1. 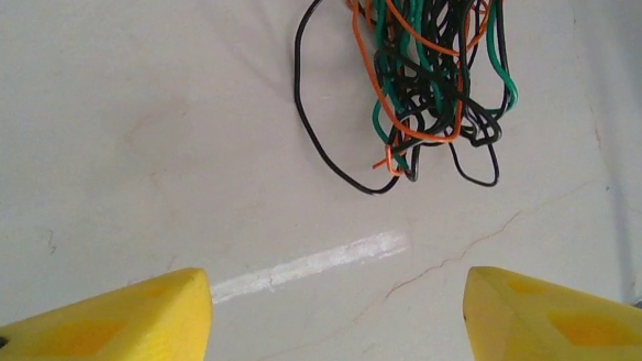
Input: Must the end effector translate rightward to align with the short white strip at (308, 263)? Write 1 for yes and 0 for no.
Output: 0
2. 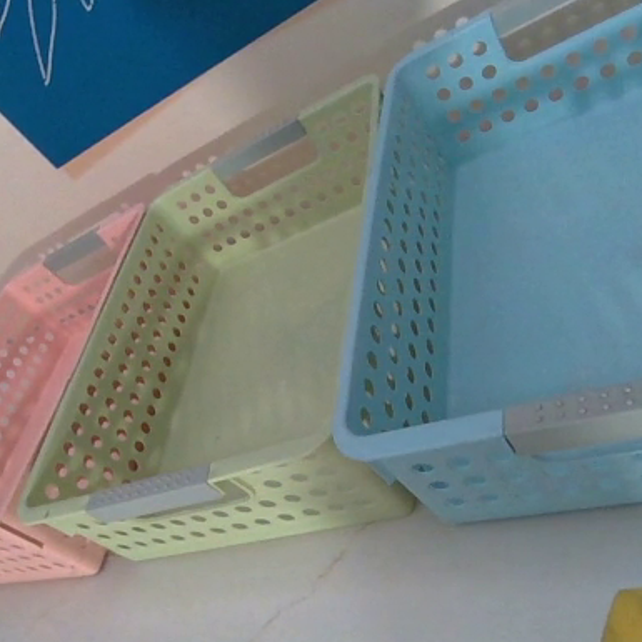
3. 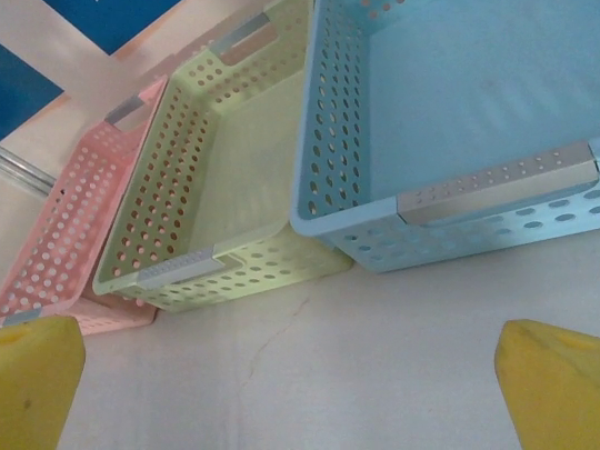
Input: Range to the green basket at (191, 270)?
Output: Close to 29.5 cm.
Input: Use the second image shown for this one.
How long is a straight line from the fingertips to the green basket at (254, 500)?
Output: Looks like 21.1 cm.
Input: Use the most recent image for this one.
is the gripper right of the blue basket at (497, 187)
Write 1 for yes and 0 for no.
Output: 0
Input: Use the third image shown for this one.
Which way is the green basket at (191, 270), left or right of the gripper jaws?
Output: That's left.
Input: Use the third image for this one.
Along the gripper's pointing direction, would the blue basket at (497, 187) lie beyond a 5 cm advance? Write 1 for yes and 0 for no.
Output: 1
